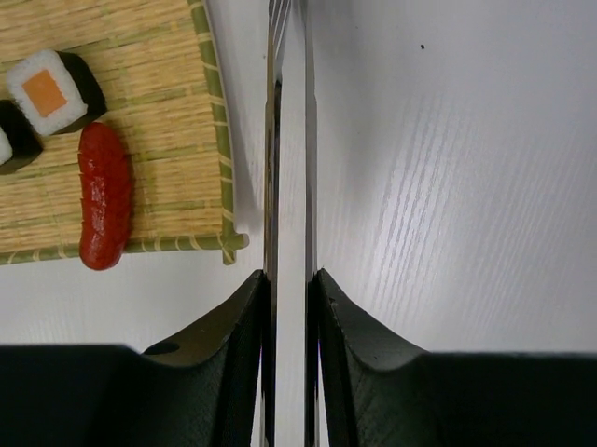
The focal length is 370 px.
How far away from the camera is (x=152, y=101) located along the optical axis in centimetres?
22.3

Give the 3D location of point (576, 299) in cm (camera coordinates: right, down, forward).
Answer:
(17.1, 4.5, 22.2)

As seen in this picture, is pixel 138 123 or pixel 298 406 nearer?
pixel 138 123

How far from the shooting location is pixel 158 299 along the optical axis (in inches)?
10.88

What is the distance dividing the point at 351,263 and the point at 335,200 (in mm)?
43

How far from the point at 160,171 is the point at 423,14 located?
177 mm

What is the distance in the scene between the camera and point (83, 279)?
0.283 meters

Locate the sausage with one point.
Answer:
(104, 196)

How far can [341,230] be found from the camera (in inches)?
9.19

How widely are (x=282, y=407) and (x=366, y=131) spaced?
0.220 metres

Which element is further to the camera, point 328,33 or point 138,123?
point 138,123

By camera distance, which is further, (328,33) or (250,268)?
(250,268)

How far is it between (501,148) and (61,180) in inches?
11.15

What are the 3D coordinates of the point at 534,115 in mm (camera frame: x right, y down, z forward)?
(127, -60, 194)

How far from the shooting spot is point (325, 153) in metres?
0.220

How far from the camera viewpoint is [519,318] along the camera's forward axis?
23.2cm

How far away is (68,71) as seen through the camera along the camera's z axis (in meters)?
0.207

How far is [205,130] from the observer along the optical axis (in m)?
0.220
